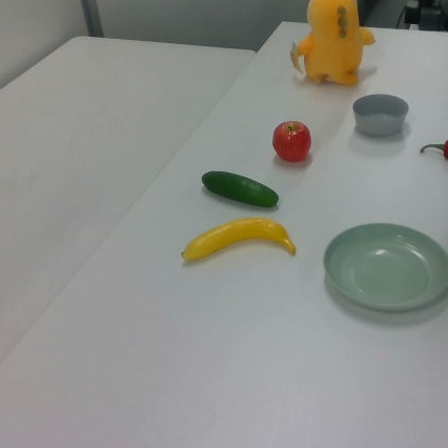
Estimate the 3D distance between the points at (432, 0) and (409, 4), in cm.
10.2
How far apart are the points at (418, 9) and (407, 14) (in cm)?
1.6
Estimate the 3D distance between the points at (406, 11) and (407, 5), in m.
0.012
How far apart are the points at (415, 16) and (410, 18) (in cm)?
0.8
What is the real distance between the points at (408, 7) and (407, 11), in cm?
0.5
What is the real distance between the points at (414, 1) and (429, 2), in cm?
10.4
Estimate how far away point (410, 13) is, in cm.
93.6
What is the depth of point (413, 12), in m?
0.933
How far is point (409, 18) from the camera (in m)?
0.940
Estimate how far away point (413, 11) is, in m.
0.932
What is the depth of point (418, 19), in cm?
94.2
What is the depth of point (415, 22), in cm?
94.6
